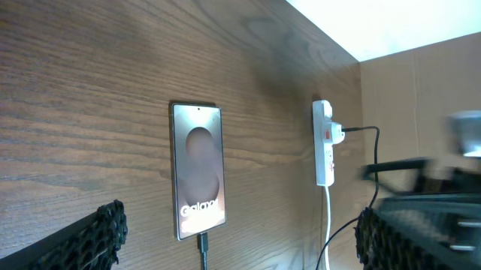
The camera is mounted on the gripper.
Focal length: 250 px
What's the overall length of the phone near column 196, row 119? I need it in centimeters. Approximately 16.0 centimetres.
